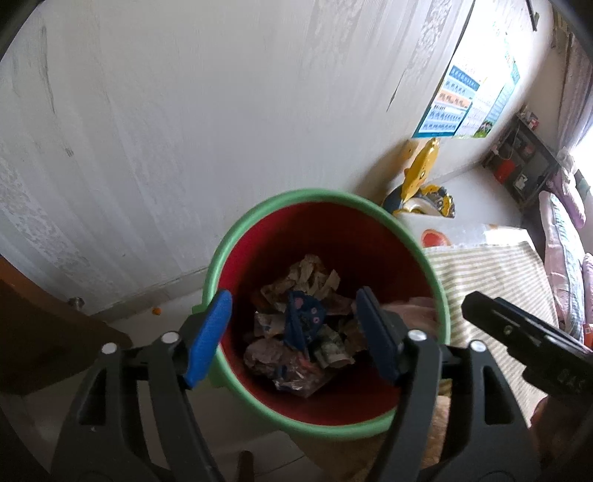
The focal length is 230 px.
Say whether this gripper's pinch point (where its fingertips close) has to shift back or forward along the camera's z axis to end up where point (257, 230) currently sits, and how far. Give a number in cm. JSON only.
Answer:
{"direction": "forward", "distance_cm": 9.9}

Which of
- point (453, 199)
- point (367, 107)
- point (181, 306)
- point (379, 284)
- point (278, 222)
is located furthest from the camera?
point (453, 199)

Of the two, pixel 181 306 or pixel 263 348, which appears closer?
pixel 263 348

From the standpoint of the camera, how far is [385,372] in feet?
0.22

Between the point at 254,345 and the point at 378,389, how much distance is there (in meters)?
0.16

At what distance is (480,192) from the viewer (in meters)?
1.35

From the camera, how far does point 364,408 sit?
163 mm

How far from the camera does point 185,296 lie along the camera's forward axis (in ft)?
2.01

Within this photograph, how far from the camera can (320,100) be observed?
1.122 ft

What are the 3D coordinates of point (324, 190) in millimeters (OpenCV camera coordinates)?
(32, -47, 248)

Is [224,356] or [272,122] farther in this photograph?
[272,122]

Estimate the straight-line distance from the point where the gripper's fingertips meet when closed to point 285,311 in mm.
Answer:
158

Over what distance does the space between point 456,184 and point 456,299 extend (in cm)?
147.7

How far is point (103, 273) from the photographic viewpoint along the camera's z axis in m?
0.36

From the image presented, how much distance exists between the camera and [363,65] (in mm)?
309

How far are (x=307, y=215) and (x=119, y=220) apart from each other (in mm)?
318

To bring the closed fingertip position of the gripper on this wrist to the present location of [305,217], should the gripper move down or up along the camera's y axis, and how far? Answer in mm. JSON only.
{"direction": "up", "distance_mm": 53}

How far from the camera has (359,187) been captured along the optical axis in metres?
0.68

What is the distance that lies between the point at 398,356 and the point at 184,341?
78mm

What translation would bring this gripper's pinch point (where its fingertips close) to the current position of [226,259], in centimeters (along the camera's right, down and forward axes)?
(-6.0, -1.2, 6.5)

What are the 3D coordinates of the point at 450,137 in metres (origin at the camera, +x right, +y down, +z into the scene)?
(0.670, -0.413, 0.753)

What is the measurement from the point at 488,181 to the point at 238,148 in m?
2.29

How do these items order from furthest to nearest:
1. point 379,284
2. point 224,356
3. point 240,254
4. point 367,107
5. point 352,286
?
point 367,107 > point 352,286 > point 379,284 > point 240,254 > point 224,356

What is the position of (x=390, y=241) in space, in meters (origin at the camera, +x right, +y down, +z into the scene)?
(0.114, 0.010, 0.257)

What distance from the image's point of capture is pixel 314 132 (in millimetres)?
401

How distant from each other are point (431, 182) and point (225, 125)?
3.766ft

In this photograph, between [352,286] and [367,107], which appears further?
[367,107]
